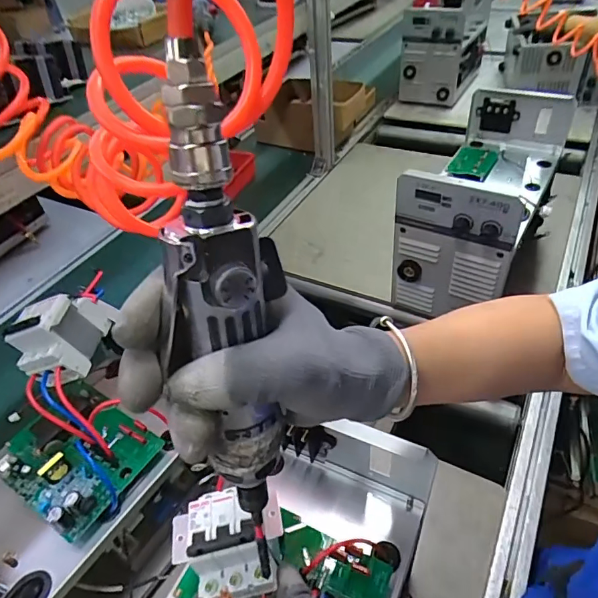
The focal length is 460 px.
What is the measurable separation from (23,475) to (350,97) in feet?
4.149

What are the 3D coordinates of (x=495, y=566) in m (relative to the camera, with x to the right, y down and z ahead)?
(0.233, 0.316, 0.549)

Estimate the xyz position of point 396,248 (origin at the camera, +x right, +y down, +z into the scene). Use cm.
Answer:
(16.3, -8.4, 77.3)

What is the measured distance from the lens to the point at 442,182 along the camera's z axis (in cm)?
65.4

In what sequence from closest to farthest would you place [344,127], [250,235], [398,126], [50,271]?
[250,235], [50,271], [344,127], [398,126]

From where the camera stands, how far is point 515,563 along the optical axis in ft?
1.839

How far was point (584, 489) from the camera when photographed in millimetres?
963

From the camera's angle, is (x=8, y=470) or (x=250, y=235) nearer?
(x=250, y=235)

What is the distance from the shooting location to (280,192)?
1.312 metres

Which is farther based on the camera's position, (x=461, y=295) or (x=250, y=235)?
(x=461, y=295)

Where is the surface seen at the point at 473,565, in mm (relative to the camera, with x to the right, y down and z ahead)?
(208, 318, 553)

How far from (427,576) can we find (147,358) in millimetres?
502

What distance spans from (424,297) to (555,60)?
105.0cm

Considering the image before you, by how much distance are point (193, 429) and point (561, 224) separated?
1043 millimetres

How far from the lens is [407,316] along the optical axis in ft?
2.882

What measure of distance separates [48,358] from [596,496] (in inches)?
41.43

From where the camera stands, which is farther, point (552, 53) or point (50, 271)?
point (552, 53)

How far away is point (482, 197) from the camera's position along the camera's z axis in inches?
24.85

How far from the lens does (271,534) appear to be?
1.086 ft

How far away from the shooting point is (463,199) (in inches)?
25.43

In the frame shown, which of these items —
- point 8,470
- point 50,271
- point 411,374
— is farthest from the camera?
point 50,271

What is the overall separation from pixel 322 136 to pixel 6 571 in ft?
3.575

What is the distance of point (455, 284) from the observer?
0.750 m
